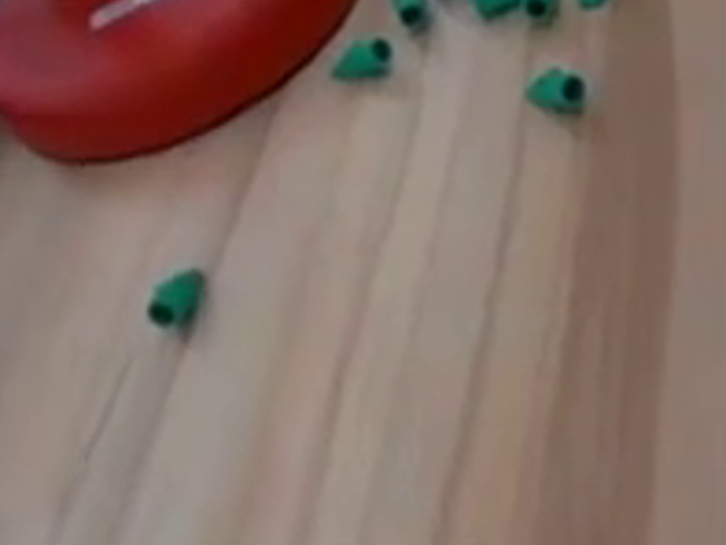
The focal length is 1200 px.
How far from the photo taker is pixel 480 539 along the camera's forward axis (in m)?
0.275

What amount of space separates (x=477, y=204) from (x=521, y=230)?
0.066ft

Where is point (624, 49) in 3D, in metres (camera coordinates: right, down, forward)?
(0.080, -0.069, 0.371)

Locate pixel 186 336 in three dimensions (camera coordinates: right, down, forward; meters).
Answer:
(-0.049, 0.020, 0.372)

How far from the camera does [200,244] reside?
15.71 inches

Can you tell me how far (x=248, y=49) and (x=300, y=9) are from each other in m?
0.023

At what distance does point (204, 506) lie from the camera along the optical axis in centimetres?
32.3

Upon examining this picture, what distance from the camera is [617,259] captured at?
0.314 meters

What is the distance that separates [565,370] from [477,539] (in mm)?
50

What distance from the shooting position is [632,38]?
37.4 centimetres

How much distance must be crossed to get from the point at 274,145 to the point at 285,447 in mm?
128

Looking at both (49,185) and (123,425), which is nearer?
(123,425)

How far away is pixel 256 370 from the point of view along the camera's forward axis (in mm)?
349

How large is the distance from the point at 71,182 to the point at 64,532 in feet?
0.504

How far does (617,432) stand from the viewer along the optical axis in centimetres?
27.7

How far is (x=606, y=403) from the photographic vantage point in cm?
28.4

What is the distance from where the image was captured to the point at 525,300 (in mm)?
320

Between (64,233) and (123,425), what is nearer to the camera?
(123,425)

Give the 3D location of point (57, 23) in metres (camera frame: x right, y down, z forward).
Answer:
(-0.102, -0.085, 0.476)

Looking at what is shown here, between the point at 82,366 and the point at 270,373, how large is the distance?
0.067m
